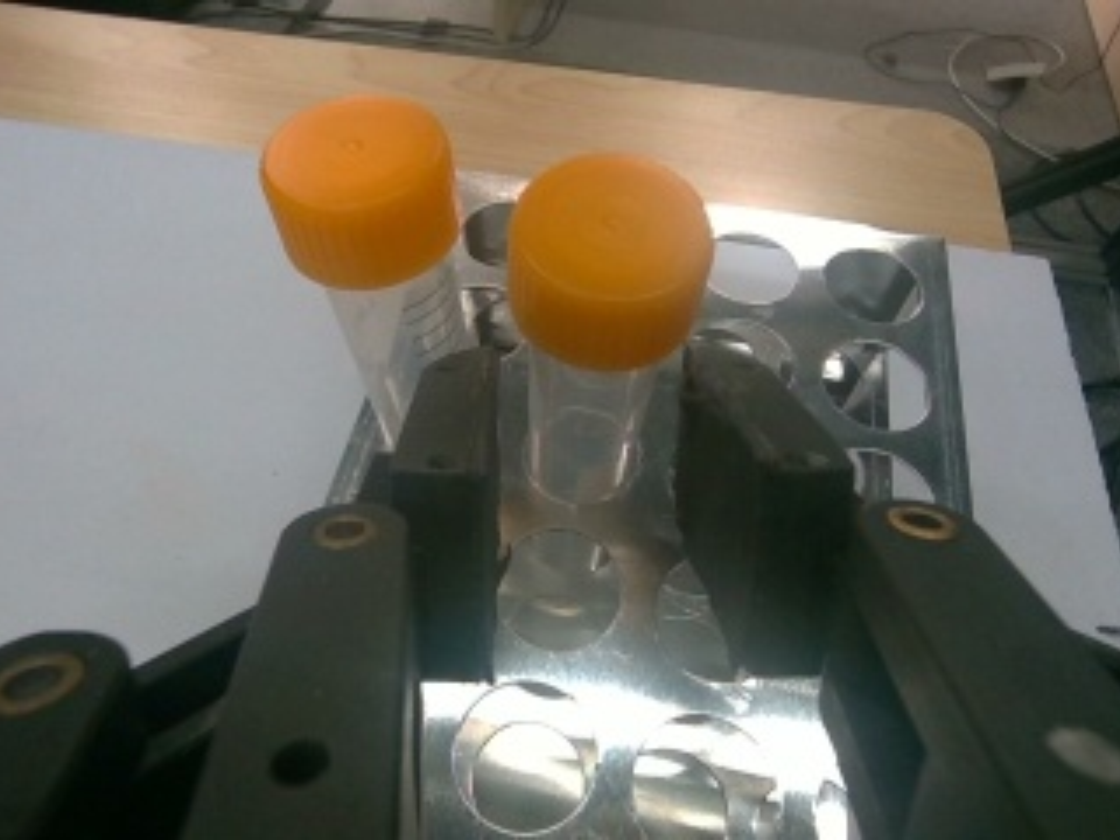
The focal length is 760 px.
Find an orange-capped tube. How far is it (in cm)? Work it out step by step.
Location: (358, 159)
Edges: (333, 103), (426, 363)
Size in pixels = √((426 − 333)² + (363 − 103)²) = 276 px
Physical size ≈ 3.1 cm
Depth = focal length × physical size / size in pixels = 760 × 3.1 / 276 = 8.5 cm
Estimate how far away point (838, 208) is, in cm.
28.8
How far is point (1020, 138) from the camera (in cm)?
136.0
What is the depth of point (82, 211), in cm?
25.6
